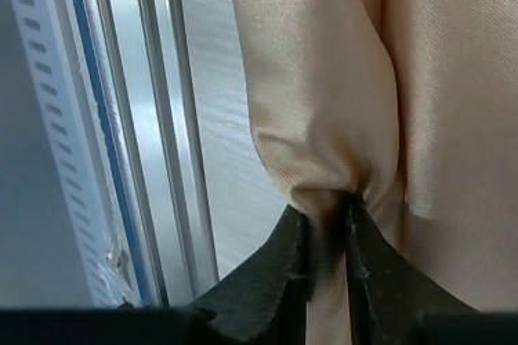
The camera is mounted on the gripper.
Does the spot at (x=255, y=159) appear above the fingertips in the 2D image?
yes

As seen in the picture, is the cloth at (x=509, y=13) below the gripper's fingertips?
no

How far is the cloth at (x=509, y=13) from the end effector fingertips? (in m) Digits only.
0.073

